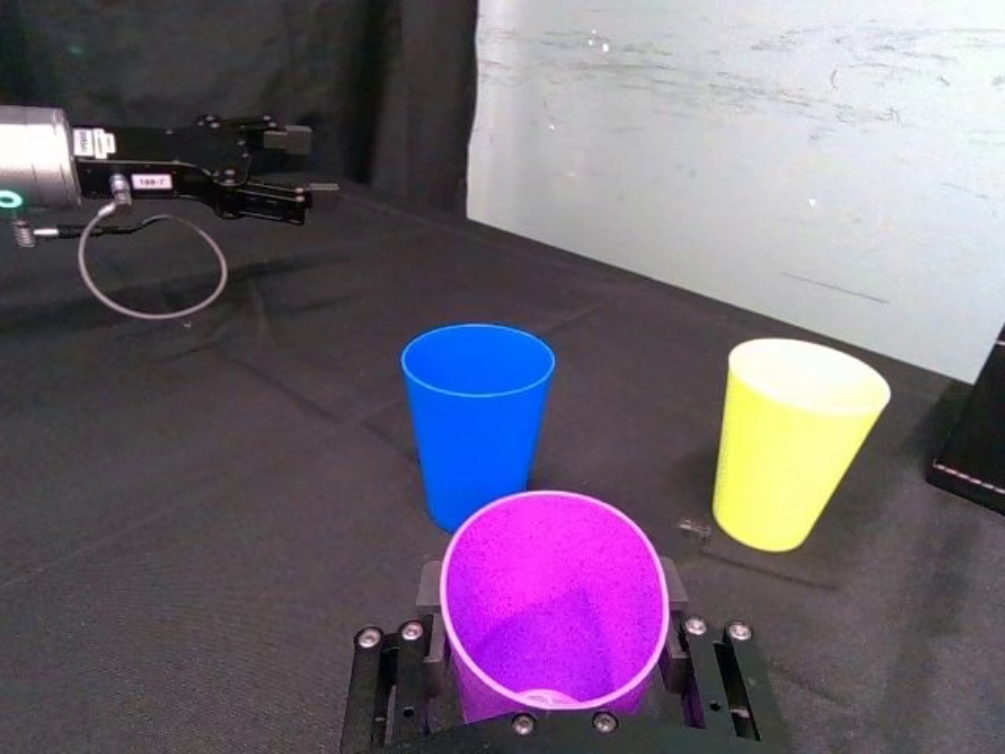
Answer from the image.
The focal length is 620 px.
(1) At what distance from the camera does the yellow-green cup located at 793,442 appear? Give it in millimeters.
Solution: 243 mm
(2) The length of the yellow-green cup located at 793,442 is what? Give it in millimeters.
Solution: 95 mm
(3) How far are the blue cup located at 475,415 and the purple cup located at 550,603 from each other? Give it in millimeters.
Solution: 78 mm
